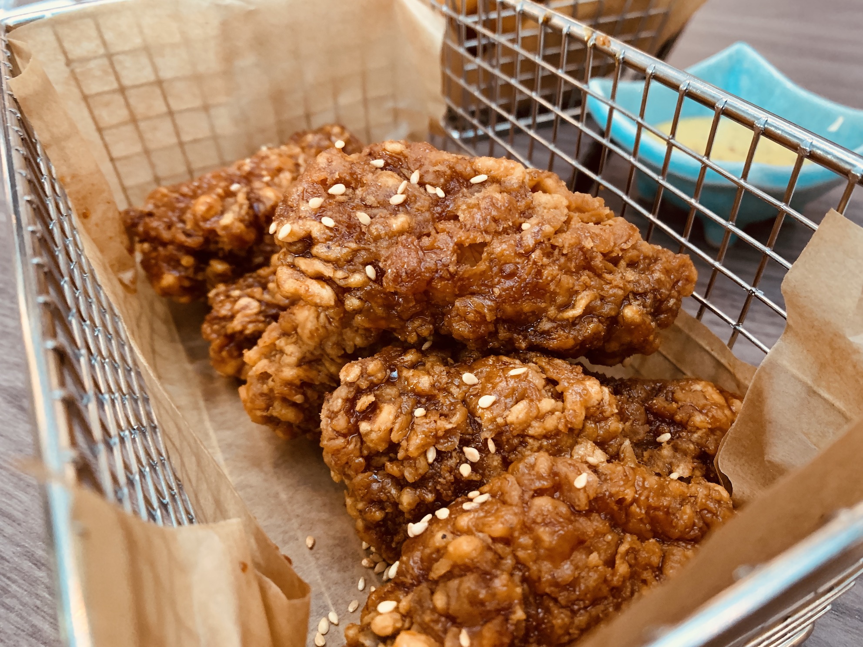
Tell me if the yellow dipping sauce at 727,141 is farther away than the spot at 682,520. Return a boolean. true
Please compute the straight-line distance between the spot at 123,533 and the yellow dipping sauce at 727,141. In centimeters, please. about 23.6 centimeters
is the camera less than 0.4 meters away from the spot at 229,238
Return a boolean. true
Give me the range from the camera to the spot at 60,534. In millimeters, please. about 126 millimeters
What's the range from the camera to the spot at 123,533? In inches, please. about 5.2 inches
